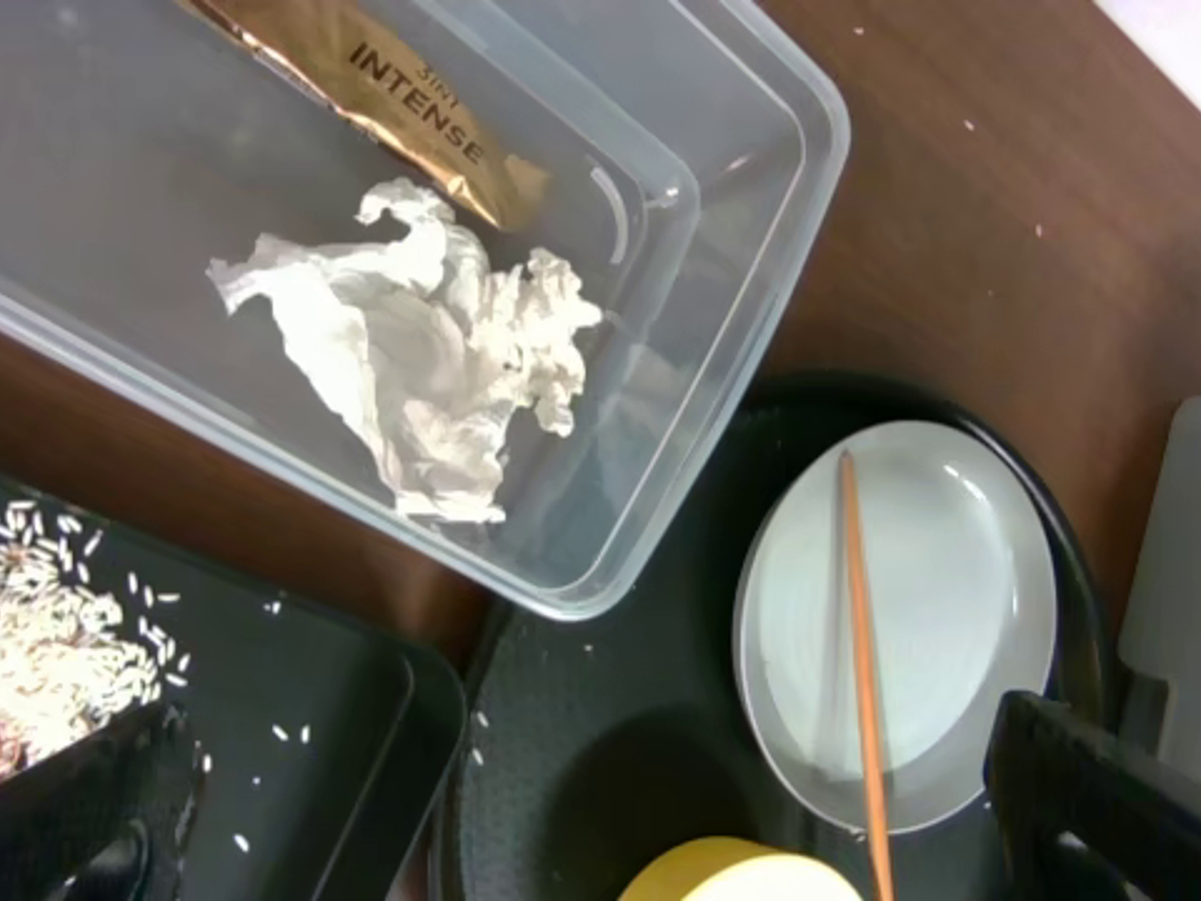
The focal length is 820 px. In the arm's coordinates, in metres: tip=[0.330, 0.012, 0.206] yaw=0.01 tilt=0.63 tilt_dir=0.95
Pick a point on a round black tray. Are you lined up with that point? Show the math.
Round black tray: at (611, 772)
Going straight down, the gripper lands at: (360, 566)
Offset right in the image ≈ 0.101 m
Offset up in the image ≈ -0.086 m
Image right, in the arm's axes = (cos(yaw), sin(yaw)) = (cos(0.01), sin(0.01)) = (1.000, 0.010)
Image up, in the arm's axes = (-sin(yaw), cos(yaw)) = (-0.010, 1.000)
Move = offset right · image right + offset up · image up = 0.101 · (1.000, 0.010) + (-0.086) · (-0.010, 1.000) = (0.102, -0.085) m
New position = tip + move = (0.330, 0.012) + (0.102, -0.085) = (0.432, -0.073) m
Distance to move = √(0.102² + (-0.085)²) = 0.133 m
Lined up (within 0.02 m)? 0.133 ≥ 0.02, so no
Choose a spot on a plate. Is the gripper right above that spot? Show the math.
Plate: at (957, 541)
Going straight down, the gripper lands at: (360, 566)
Offset right in the image ≈ 0.287 m
Offset up in the image ≈ 0.004 m
Image right, in the arm's axes = (cos(yaw), sin(yaw)) = (cos(0.01), sin(0.01)) = (1.000, 0.010)
Image up, in the arm's axes = (-sin(yaw), cos(yaw)) = (-0.010, 1.000)
Move = offset right · image right + offset up · image up = 0.287 · (1.000, 0.010) + 0.004 · (-0.010, 1.000) = (0.287, 0.007) m
New position = tip + move = (0.330, 0.012) + (0.287, 0.007) = (0.617, 0.019) m
Distance to move = √(0.287² + 0.007²) = 0.287 m
Lined up (within 0.02 m)? 0.287 ≥ 0.02, so no
